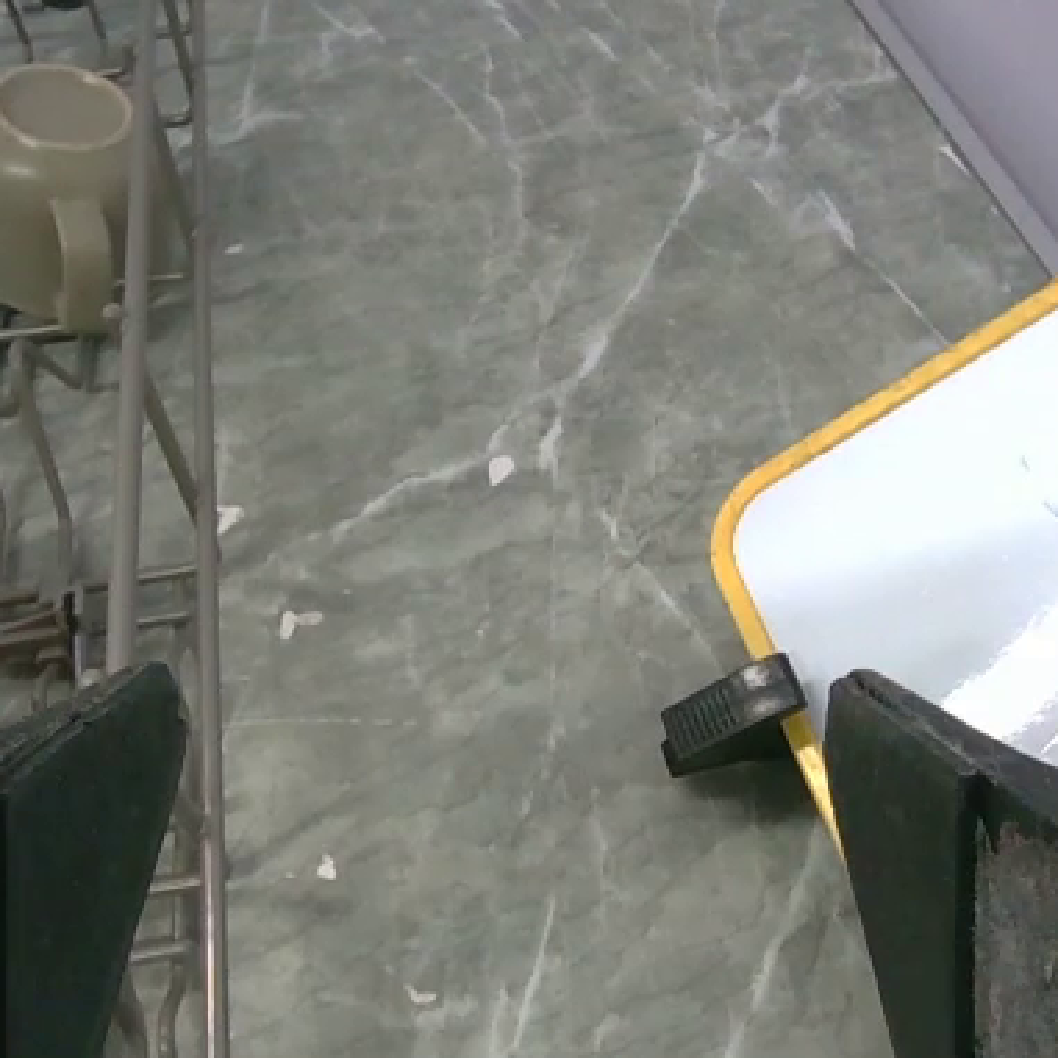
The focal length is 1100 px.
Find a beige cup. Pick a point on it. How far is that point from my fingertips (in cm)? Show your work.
Where the fingertips would meet: at (520, 682), depth ≈ 14.9 cm
Beige cup: at (37, 137), depth ≈ 30.9 cm
Forward = object depth - fingertip depth = 30.9 - 14.9 = 16.0 cm
Right of the fingertips ≈ -14.1 cm
Down from the fingertips ≈ -13.7 cm
Total distance = sqrt(forward^2 + right^2 + down^2) = sqrt(16.0^2 + (-14.1)^2 + (-13.7)^2) = 25.3 cm
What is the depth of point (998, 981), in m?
0.098
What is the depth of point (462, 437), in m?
0.323
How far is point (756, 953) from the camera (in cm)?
23.9
